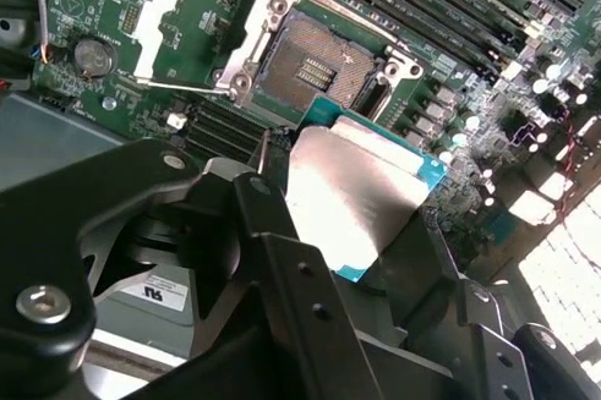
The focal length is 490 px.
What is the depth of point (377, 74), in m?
0.27
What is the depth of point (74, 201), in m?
0.08
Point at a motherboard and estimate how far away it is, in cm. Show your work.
Pixel: (465, 42)
Endpoints: (36, 80), (593, 80)
Size in the image = 593 - 36 = 557 px
Real size ≈ 32.0 cm
Distance = focal length · real size / size in the image = 490 · 32.0 / 557 = 28.2 cm
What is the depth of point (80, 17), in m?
0.26
